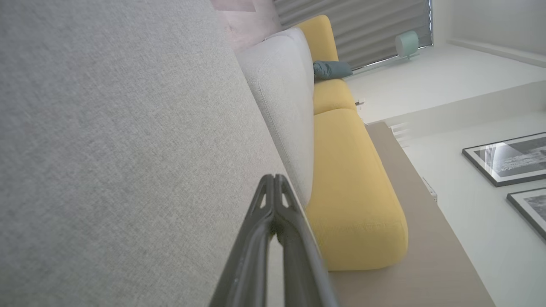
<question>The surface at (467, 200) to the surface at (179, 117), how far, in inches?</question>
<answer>Approximately 67.3 inches.</answer>
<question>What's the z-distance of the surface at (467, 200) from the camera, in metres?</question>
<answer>Looks like 1.258 metres.</answer>
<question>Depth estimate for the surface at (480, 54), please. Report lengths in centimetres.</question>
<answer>Looks like 221.6 centimetres.</answer>
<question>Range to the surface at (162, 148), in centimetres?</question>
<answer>About 16.6 centimetres from the camera.</answer>
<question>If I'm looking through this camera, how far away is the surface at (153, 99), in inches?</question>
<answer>That's 6.6 inches.</answer>
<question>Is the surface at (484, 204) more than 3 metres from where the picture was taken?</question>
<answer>No.</answer>
